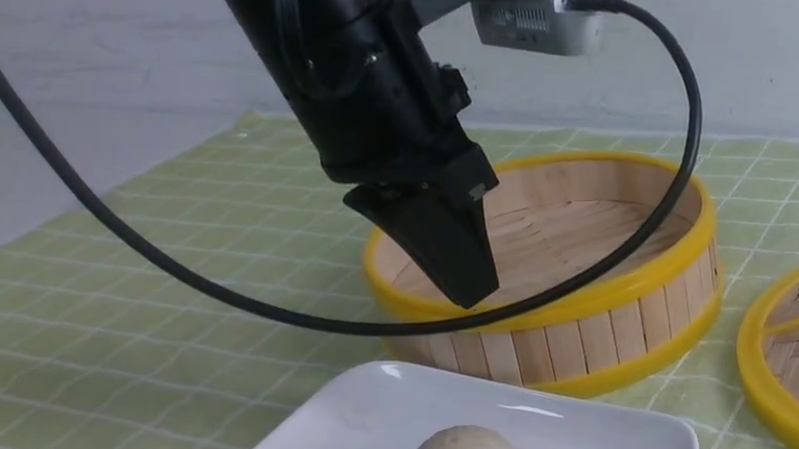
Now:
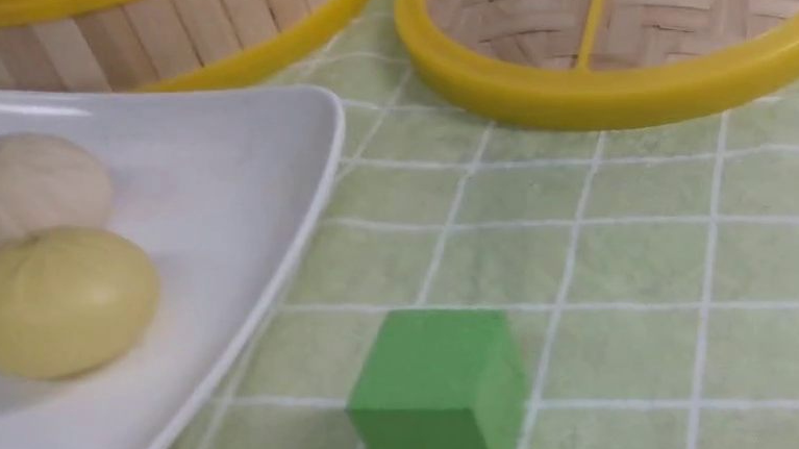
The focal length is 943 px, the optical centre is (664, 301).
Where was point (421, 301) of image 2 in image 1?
out of view
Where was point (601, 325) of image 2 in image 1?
out of view
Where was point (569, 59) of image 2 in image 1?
out of view
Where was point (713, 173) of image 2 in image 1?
out of view
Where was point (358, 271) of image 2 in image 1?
out of view
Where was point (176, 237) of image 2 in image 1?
out of view
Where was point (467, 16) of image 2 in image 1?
[798, 366]
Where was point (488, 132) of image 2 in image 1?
out of view
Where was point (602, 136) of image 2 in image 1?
out of view
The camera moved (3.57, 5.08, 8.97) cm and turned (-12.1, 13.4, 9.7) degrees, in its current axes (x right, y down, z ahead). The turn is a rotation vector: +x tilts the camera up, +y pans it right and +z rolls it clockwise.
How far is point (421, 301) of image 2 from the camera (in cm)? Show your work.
In image 1: out of view, so can't triangulate
Estimated depth ≈ 32.1 cm
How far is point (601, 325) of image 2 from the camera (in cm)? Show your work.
In image 1: out of view, so can't triangulate
Estimated depth ≈ 30.4 cm
